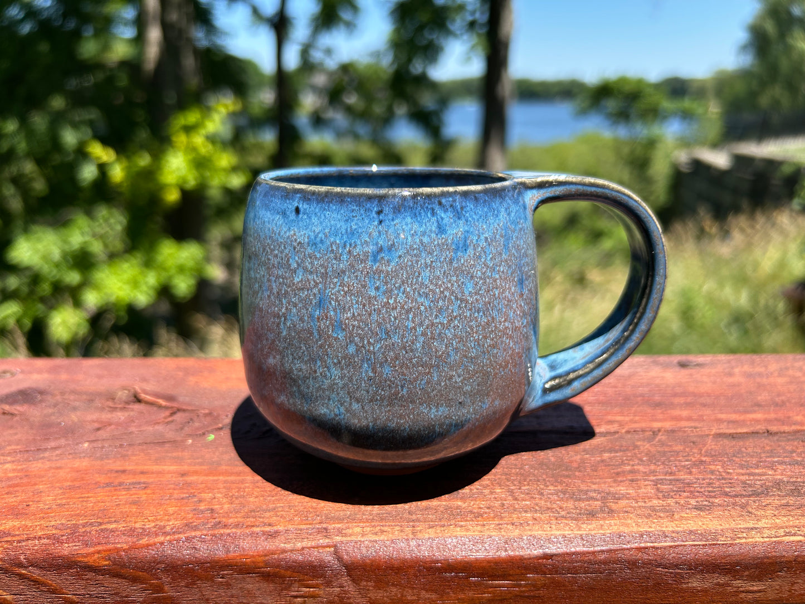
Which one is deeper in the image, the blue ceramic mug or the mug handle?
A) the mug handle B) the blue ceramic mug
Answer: A
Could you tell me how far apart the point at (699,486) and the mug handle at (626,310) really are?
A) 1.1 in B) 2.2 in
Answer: B
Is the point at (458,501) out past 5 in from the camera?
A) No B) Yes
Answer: B
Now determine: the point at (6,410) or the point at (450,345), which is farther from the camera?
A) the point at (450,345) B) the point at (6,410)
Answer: B
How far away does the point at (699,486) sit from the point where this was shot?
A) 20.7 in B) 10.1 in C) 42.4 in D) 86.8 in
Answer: B
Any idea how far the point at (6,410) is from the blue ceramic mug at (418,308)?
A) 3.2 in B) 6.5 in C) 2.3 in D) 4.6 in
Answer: B
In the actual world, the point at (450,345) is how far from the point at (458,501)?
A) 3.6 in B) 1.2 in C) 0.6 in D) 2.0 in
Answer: D
